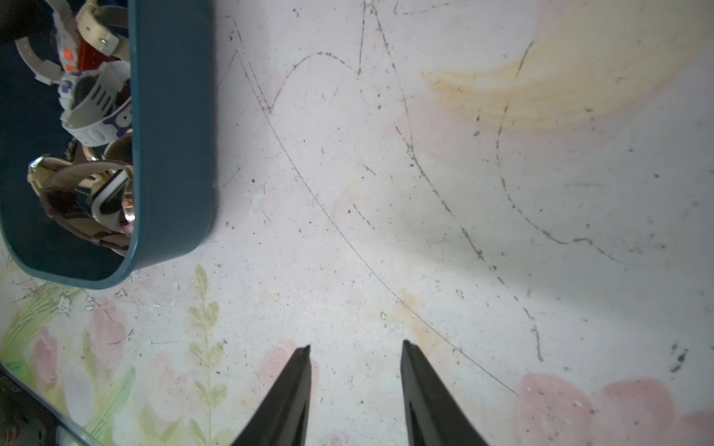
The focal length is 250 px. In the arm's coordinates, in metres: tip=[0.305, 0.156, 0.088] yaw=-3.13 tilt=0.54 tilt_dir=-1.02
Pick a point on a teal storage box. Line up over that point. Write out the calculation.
Teal storage box: at (169, 25)
Where the gripper would land: (388, 299)
Gap right in the picture: about -0.130 m
Gap up in the picture: about 0.163 m
Picture right, in the arm's axes = (cos(yaw), sin(yaw)) = (cos(-3.13), sin(-3.13)) = (-1.000, -0.012)
Picture up, in the arm's axes = (-sin(yaw), cos(yaw)) = (0.012, -1.000)
Move = gap right * picture right + gap up * picture up = -0.130 * (-1.000, -0.012) + 0.163 * (0.012, -1.000) = (0.132, -0.161) m
Target = tip + move = (0.305, 0.156) + (0.132, -0.161) = (0.437, -0.005) m
Length of the move = sqrt(0.132^2 + (-0.161)^2) = 0.208 m
Lined up before the move (within 0.02 m)? 0.208 >= 0.02, so no
